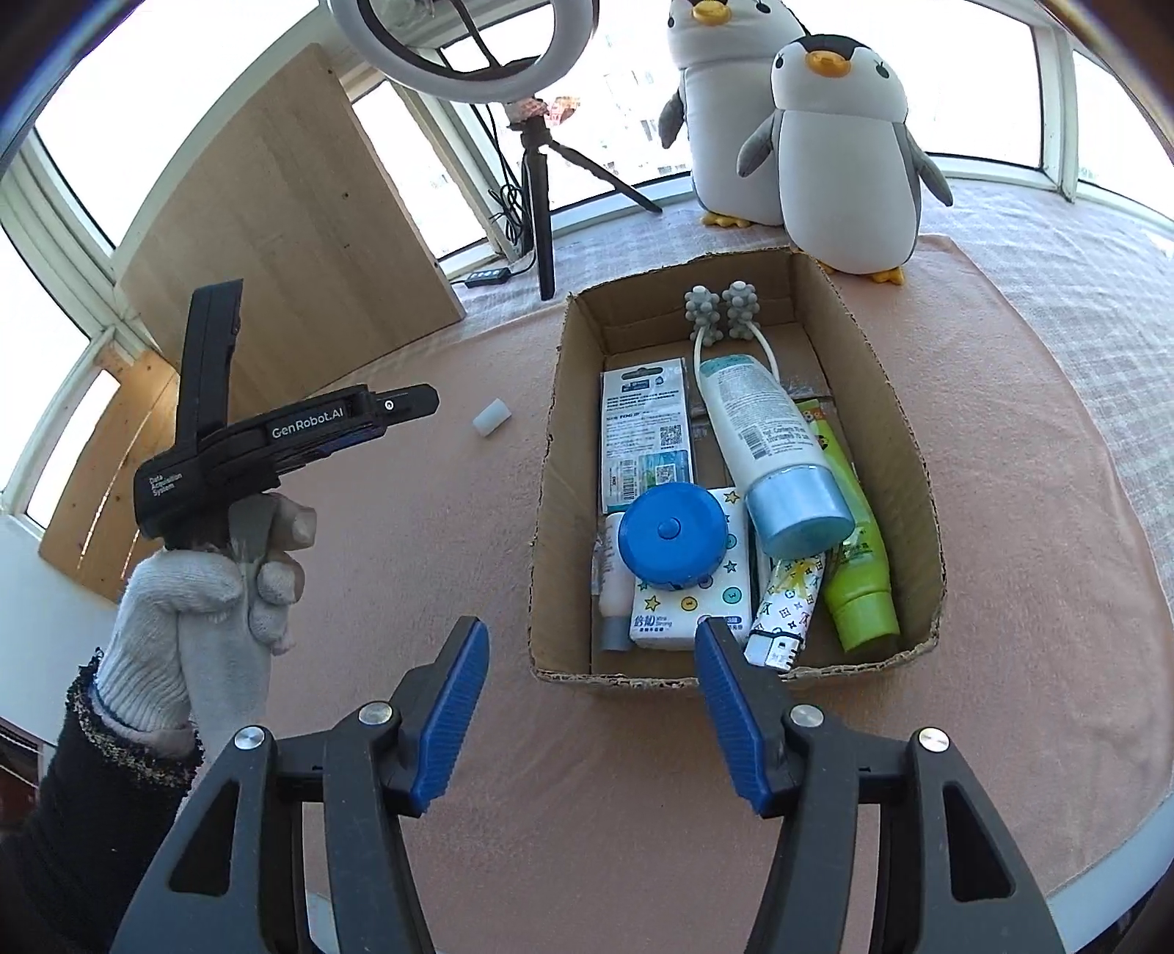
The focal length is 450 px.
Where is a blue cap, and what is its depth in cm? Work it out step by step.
Pixel: (674, 528)
Opposite edges: (618, 534), (726, 534)
Size in the image = 726 - 618 = 108 px
Actual size ~ 4.9 cm
Depth = focal length * actual size / size in the image = 450 * 4.9 / 108 = 20.4 cm
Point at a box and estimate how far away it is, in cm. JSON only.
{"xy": [621, 323], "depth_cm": 31.4}
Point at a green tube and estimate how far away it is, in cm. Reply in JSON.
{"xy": [858, 591], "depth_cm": 16.6}
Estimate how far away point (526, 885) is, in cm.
17.5
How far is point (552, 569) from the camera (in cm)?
20.7
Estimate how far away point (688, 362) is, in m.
0.30
